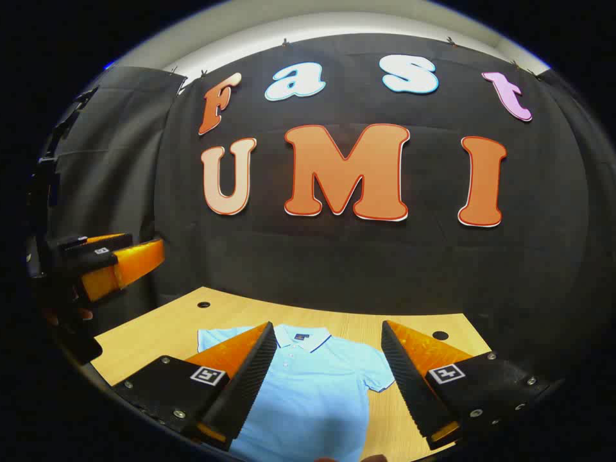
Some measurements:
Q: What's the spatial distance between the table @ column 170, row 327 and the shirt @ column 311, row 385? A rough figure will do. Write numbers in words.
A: forty-five centimetres
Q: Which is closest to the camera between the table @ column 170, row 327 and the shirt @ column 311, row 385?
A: the shirt
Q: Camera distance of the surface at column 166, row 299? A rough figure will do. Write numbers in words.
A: sixty-six centimetres
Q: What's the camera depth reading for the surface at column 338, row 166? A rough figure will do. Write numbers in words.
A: fifty-four centimetres
